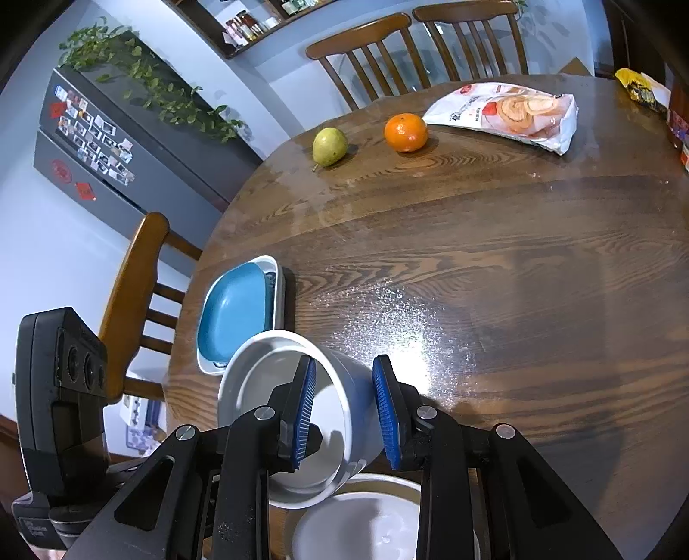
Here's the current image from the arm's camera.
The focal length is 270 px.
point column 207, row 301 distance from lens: 34.5 cm
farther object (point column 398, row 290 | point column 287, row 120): point column 287, row 120
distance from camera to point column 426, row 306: 22.8 cm
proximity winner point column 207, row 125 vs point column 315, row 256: point column 315, row 256
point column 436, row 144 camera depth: 31.0 cm
